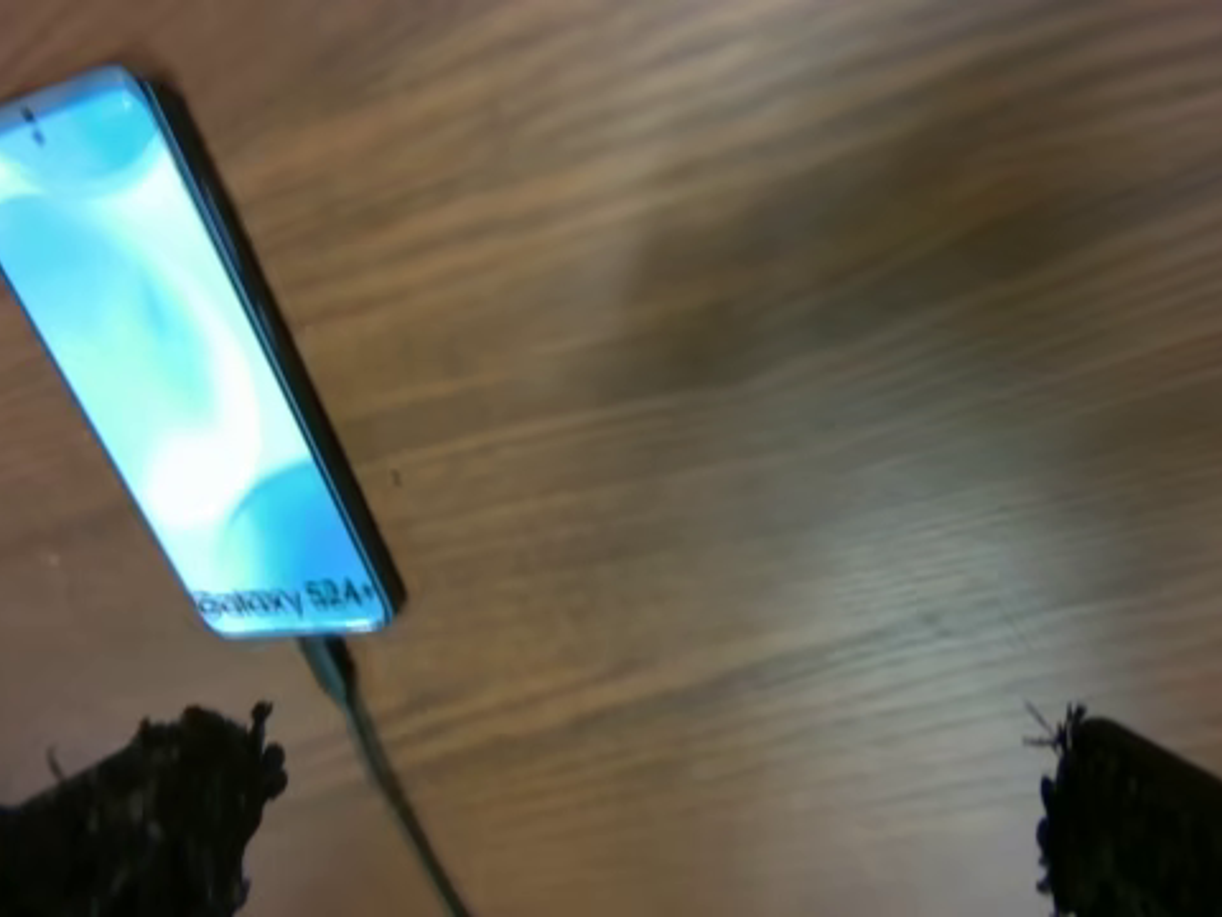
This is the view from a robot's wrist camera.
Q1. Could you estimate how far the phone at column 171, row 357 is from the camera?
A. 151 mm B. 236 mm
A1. B

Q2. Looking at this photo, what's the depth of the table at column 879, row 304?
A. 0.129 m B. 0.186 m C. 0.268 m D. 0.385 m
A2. B

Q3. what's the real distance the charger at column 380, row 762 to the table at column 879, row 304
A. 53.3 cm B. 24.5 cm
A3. B

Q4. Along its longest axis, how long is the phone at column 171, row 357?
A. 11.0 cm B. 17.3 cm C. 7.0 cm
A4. B

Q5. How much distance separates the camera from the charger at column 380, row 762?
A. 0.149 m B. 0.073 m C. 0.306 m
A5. C

